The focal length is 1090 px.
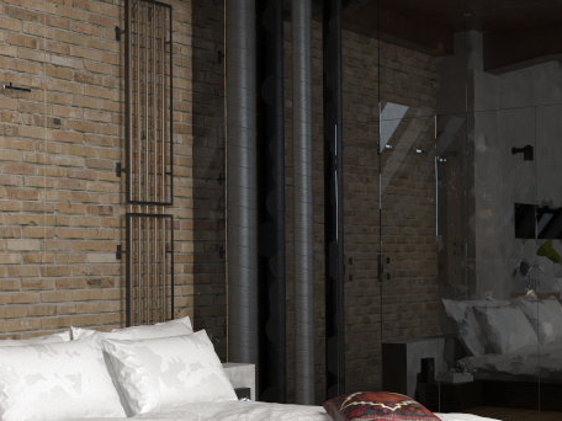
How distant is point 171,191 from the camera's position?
622 cm

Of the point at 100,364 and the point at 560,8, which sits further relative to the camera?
the point at 560,8

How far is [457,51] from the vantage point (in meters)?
6.71

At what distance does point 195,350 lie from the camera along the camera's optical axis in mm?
5504

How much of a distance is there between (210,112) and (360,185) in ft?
3.87

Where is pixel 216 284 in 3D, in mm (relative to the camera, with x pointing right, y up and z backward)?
(-383, -444, -6505)

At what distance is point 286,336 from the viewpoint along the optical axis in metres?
7.42

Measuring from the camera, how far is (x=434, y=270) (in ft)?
22.2

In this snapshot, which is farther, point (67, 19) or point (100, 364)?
point (67, 19)

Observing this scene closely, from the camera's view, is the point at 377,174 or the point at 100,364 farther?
the point at 377,174

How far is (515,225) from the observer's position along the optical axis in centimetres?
644

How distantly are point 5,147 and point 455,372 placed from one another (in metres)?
3.04

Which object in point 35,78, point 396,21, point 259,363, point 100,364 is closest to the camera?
point 100,364

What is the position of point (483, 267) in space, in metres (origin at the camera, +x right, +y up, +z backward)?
(1.23, -0.35, -6.56)

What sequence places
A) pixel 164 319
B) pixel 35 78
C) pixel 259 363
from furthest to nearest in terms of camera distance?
pixel 259 363 > pixel 164 319 > pixel 35 78

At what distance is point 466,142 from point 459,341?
1.22m

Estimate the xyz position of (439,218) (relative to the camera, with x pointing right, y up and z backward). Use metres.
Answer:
(0.98, -0.05, -6.75)

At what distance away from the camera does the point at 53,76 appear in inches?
218

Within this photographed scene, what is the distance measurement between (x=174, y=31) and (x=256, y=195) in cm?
167

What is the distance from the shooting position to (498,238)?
256 inches

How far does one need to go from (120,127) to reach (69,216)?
608 mm

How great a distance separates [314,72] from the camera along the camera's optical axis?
7.34 m

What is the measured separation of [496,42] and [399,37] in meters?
0.67
